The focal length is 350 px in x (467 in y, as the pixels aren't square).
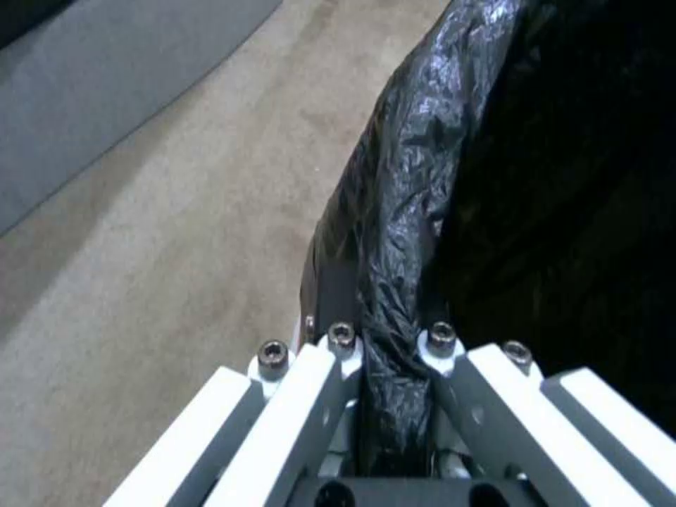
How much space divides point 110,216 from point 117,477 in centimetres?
29.1

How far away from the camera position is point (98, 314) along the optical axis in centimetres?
45.9

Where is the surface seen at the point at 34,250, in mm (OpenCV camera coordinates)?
(-433, -3, 485)

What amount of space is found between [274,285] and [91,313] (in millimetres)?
245

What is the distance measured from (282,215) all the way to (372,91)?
0.326 metres

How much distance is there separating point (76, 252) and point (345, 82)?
547 millimetres

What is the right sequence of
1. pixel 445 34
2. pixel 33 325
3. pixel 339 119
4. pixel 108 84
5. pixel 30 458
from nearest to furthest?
pixel 445 34
pixel 30 458
pixel 33 325
pixel 108 84
pixel 339 119

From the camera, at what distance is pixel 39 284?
0.466 metres

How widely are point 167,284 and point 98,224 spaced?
139mm

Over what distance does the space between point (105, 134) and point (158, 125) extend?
0.290 feet

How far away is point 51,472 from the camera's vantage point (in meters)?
0.375

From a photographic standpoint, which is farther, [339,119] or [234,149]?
[339,119]

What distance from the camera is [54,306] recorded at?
17.91 inches

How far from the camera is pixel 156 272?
0.497 meters

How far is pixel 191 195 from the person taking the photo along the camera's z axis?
56.5cm

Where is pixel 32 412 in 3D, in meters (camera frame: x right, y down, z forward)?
(-0.357, 0.139, 0.398)

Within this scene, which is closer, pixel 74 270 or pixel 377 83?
pixel 74 270

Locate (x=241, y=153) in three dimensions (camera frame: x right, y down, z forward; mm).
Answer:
(-175, -136, 621)

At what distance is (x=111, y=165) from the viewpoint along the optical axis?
0.567 meters

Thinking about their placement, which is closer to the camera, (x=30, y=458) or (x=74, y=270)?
(x=30, y=458)

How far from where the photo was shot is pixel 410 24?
35.45 inches

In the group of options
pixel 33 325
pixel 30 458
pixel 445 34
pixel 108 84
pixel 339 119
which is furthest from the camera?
pixel 339 119

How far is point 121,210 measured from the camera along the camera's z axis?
533 mm
